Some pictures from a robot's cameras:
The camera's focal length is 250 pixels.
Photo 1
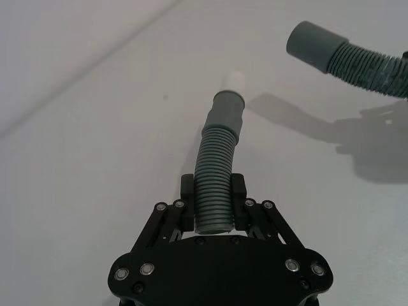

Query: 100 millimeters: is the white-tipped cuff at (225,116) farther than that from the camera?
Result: Yes.
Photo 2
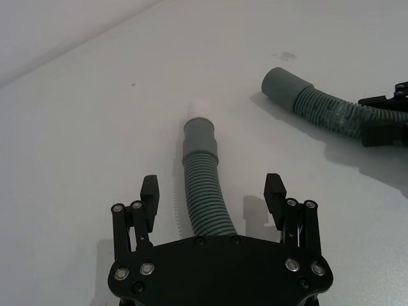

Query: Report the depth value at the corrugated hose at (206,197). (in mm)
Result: The corrugated hose at (206,197) appears at a camera distance of 148 millimeters.
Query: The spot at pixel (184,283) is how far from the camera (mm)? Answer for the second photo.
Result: The spot at pixel (184,283) sits 85 millimeters from the camera.
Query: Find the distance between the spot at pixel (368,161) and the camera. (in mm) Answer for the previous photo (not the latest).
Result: Judging by eye, the spot at pixel (368,161) is 194 millimeters from the camera.
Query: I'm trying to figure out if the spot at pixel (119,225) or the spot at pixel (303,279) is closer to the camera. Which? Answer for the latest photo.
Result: Weighing the spot at pixel (119,225) against the spot at pixel (303,279) for camera distance, the nearer is the spot at pixel (303,279).
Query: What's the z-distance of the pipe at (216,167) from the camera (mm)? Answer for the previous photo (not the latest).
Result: In camera coordinates, the pipe at (216,167) has a depth of 146 millimeters.
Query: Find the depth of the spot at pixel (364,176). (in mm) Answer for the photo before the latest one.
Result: Looking through the camera, the spot at pixel (364,176) is about 186 millimeters away.
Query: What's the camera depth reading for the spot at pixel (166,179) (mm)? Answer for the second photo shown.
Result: The distance from the camera to the spot at pixel (166,179) is 184 millimeters.
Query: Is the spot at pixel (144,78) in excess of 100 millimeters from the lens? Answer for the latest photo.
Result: Yes.
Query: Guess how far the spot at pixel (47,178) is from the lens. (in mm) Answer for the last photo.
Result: The range from the camera to the spot at pixel (47,178) is 206 millimeters.
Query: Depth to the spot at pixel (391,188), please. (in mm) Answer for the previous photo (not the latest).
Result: The z-distance from the camera to the spot at pixel (391,188) is 178 millimeters.
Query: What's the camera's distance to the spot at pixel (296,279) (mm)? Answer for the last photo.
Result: The camera is separated from the spot at pixel (296,279) by 90 millimeters.
